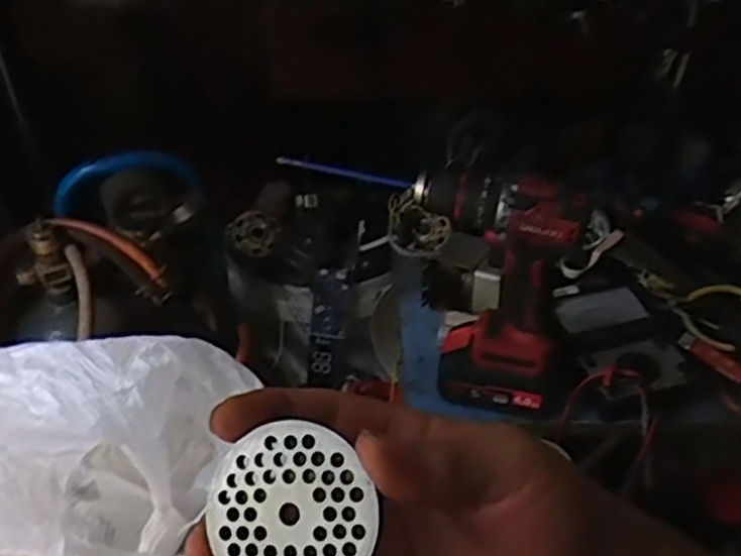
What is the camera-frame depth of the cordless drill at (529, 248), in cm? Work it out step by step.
Opposite edges: (523, 176), (523, 416)
Actual size across the view ≈ 23.4 cm
Size in the image = 416 - 176 = 240 px
Focal length ≈ 740 px
Distance = focal length × actual size / size in the image = 740 × 23.4 / 240 = 72.2 cm
